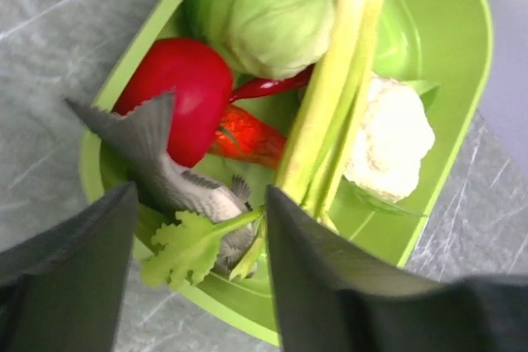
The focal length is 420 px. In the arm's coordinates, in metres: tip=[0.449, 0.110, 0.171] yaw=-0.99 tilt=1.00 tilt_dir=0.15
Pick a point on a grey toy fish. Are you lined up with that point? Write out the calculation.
Grey toy fish: at (134, 134)
Where the gripper would land, going straight down: (82, 166)
Gap right in the picture ≈ -0.004 m
Gap up in the picture ≈ 0.021 m
Picture right, in the arm's axes = (cos(yaw), sin(yaw)) = (cos(-0.99), sin(-0.99)) = (0.549, -0.836)
Picture up, in the arm's axes = (-sin(yaw), cos(yaw)) = (0.836, 0.549)
Move = gap right × picture right + gap up × picture up = -0.004 × (0.549, -0.836) + 0.021 × (0.836, 0.549) = (0.015, 0.015) m
Goal = tip + move = (0.449, 0.110) + (0.015, 0.015) = (0.464, 0.125) m
Distance to move = √(0.015² + 0.015²) = 0.021 m
Lined up (within 0.02 m)? 0.021 ≥ 0.02, so no
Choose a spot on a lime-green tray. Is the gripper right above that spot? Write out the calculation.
Lime-green tray: at (437, 30)
Where the gripper would land, going straight down: (82, 166)
Gap right in the picture ≈ 0.326 m
Gap up in the picture ≈ 0.127 m
Picture right, in the arm's axes = (cos(yaw), sin(yaw)) = (cos(-0.99), sin(-0.99)) = (0.549, -0.836)
Picture up, in the arm's axes = (-sin(yaw), cos(yaw)) = (0.836, 0.549)
Move = gap right × picture right + gap up × picture up = 0.326 × (0.549, -0.836) + 0.127 × (0.836, 0.549) = (0.285, -0.203) m
Goal = tip + move = (0.449, 0.110) + (0.285, -0.203) = (0.734, -0.093) m
Distance to move = √(0.285² + (-0.203)²) = 0.350 m
Lined up (within 0.02 m)? 0.350 ≥ 0.02, so no
